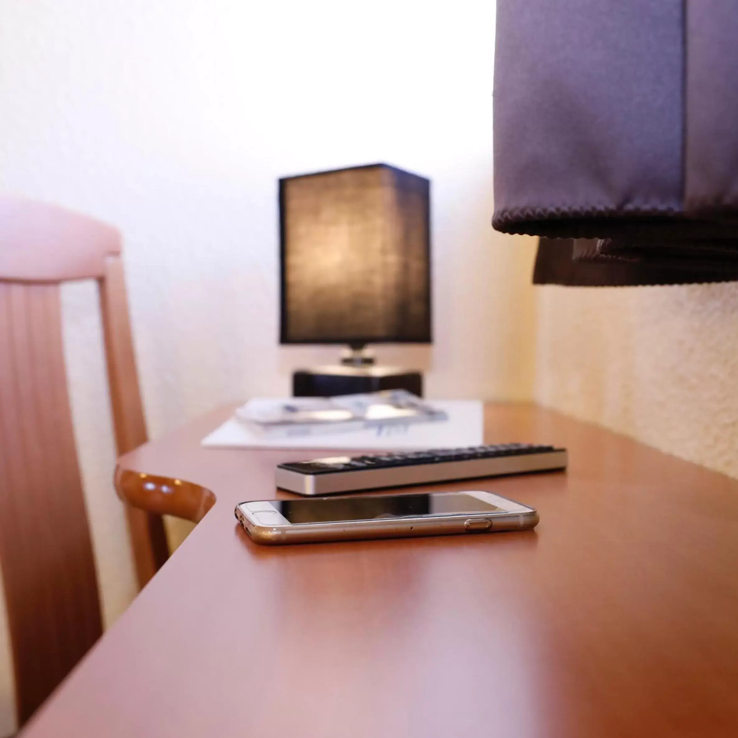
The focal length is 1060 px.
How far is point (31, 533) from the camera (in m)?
0.912
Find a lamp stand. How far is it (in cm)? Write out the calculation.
Pixel: (354, 376)
Edges: (292, 379), (422, 375)
Apparent size = √((422 - 292)² + (379 - 375)²) = 130 px
Physical size ≈ 13.1 cm
Depth = focal length · physical size / apparent size = 1060 · 13.1 / 130 = 106.8 cm
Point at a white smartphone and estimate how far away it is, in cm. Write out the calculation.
Pixel: (382, 516)
Edges: (238, 520), (536, 513)
Apparent size = √((536 - 238)² + (520 - 513)²) = 298 px
Physical size ≈ 16.7 cm
Depth = focal length · physical size / apparent size = 1060 · 16.7 / 298 = 59.4 cm
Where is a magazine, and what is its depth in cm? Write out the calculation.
Pixel: (336, 413)
Edges: (235, 416), (442, 410)
Apparent size = √((442 - 235)² + (416 - 410)²) = 207 px
Physical size ≈ 17.3 cm
Depth = focal length · physical size / apparent size = 1060 · 17.3 / 207 = 88.6 cm
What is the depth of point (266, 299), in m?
1.225
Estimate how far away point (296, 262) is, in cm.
109.1
